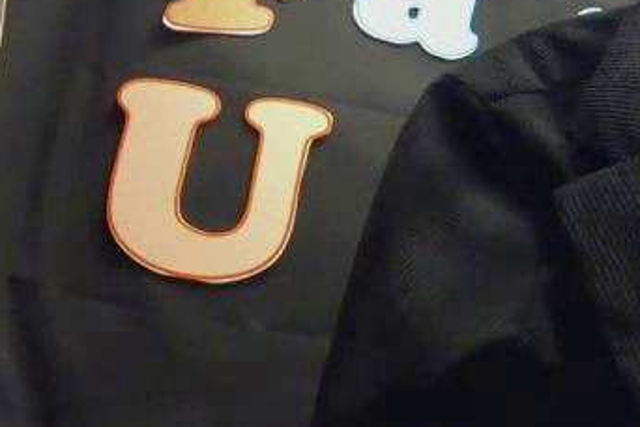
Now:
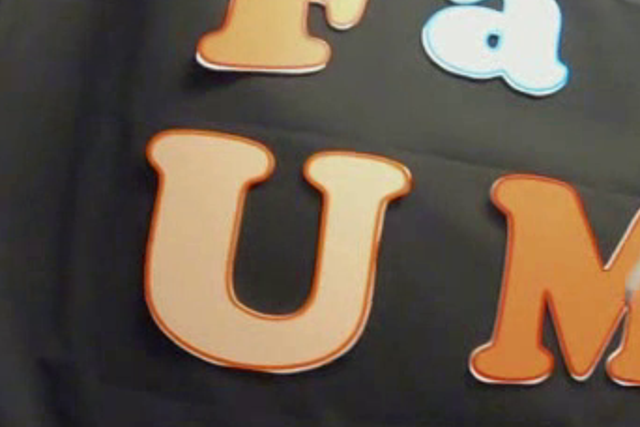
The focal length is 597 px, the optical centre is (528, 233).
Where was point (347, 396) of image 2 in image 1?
[270, 305]
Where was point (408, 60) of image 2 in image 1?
[339, 27]
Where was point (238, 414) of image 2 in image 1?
[177, 321]
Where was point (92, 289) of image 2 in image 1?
[60, 213]
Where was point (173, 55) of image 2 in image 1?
[143, 17]
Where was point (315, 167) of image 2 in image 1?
[254, 111]
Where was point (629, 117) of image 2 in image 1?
hidden
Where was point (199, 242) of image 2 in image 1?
[154, 170]
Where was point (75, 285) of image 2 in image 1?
[48, 208]
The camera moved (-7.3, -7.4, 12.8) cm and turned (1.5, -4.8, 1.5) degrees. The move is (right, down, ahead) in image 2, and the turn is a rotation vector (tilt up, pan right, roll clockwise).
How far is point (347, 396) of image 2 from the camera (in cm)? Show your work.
Match in image 1: (270, 305)
Lens distortion: too large to triangulate
Depth: about 63.9 cm
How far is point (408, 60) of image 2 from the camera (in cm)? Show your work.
Match in image 1: (339, 27)
Lens distortion: too large to triangulate
Depth: about 73.9 cm
